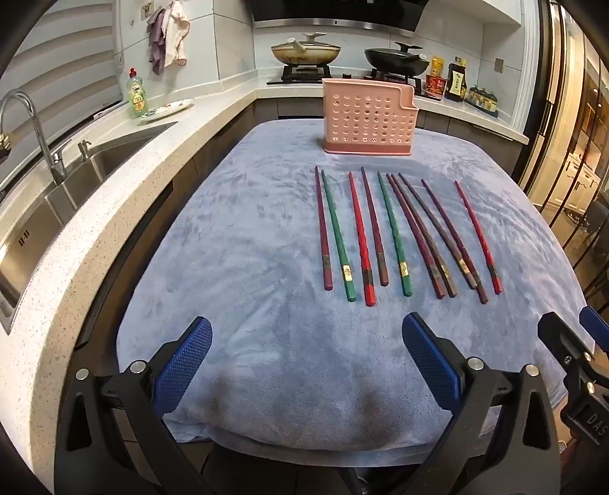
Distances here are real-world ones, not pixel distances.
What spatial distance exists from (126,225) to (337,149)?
382mm

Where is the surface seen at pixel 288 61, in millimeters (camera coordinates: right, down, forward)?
(-74, -822, 799)

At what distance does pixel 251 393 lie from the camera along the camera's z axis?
15.7 centimetres

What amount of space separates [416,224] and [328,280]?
14.9 centimetres

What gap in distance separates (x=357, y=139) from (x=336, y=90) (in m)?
0.107

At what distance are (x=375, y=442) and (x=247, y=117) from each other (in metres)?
0.864

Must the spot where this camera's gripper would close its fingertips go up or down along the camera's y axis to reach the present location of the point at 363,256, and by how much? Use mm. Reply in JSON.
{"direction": "up", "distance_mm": 25}

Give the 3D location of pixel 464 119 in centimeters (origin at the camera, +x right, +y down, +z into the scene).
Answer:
(67.1, -53.8, 70.6)

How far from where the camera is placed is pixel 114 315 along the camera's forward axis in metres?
0.202

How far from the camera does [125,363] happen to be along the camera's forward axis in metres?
0.162

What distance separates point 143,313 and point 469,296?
0.353 metres

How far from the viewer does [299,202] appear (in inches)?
12.54

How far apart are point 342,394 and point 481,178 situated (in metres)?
0.487

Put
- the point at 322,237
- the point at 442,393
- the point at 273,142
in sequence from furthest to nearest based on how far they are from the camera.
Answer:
the point at 273,142 > the point at 322,237 > the point at 442,393

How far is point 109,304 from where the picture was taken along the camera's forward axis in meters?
0.197

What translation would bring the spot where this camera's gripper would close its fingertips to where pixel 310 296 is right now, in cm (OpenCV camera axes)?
(0.5, 1.2, 8.8)

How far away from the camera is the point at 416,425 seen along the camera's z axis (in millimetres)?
129

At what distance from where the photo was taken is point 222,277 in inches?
9.26

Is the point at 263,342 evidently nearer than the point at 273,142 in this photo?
Yes

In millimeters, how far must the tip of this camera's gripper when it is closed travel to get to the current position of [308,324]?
76

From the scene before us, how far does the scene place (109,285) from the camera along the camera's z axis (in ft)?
0.651

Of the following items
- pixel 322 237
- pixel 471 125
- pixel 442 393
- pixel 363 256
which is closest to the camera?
pixel 442 393

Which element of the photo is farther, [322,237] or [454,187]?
[454,187]

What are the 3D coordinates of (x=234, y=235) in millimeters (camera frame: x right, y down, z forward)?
(-87, -14, 278)

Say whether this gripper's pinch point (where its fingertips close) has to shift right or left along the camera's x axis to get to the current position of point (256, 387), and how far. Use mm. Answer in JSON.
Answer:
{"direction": "left", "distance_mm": 39}

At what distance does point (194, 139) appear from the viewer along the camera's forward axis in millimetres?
381

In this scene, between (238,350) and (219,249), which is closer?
(238,350)
